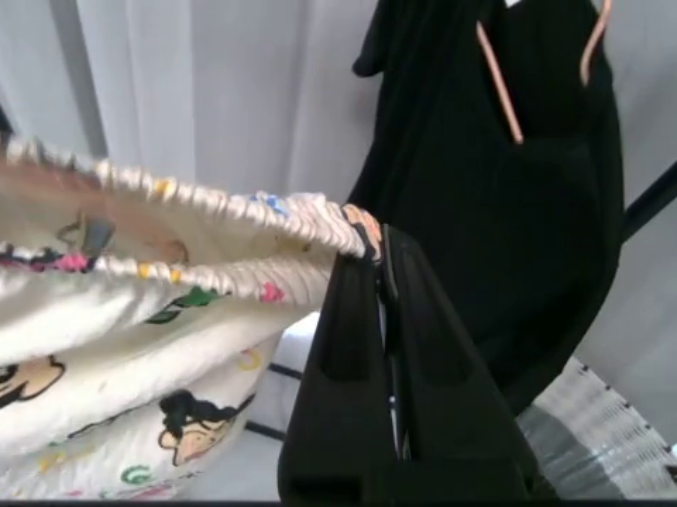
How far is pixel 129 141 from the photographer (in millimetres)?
916

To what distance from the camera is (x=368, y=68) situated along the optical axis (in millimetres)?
543

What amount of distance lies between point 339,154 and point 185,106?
0.277 metres

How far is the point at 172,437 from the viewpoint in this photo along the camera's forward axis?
0.746ft

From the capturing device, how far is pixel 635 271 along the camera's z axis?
0.745 meters

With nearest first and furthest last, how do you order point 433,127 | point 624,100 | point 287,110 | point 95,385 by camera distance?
point 95,385 < point 433,127 < point 624,100 < point 287,110

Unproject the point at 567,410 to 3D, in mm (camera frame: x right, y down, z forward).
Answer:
(391, 268, 769)

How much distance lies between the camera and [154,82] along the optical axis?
0.772 metres

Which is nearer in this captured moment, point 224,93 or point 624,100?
point 624,100

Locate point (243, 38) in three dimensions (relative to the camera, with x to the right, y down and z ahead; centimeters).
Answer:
(-13.9, -31.6, 66.6)

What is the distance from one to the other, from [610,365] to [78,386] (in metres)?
1.016

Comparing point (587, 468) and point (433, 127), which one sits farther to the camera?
point (587, 468)

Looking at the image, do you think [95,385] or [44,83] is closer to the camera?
[95,385]

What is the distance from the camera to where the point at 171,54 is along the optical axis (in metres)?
0.720

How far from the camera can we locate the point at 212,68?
2.335ft

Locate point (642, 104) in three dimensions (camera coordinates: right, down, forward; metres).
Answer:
(0.382, -0.187, 0.565)

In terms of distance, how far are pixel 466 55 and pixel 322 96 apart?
1.297 ft

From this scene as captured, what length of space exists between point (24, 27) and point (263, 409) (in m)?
0.878

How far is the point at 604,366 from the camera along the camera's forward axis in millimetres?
936

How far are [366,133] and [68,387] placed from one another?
24.51 inches

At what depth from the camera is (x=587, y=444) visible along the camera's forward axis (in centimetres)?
76.3

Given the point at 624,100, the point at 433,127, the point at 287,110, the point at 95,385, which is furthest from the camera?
the point at 287,110

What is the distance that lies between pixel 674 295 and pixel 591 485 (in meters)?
0.356
